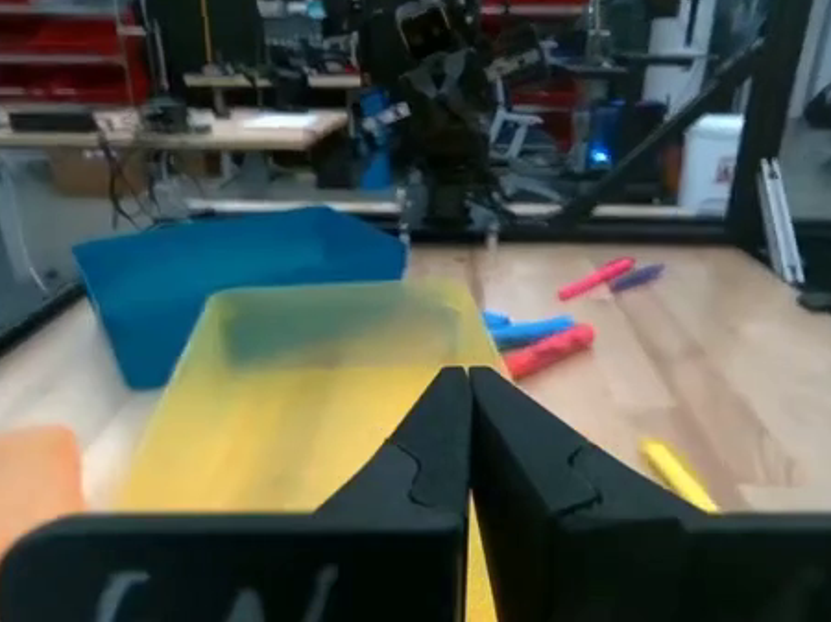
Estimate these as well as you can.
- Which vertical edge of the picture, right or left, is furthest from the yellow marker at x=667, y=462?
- left
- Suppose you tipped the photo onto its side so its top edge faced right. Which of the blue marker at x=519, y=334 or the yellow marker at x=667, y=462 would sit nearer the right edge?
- the blue marker
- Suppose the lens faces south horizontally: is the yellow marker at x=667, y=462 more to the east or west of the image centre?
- west
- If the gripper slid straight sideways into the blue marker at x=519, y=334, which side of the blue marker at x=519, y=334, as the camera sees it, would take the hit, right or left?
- left
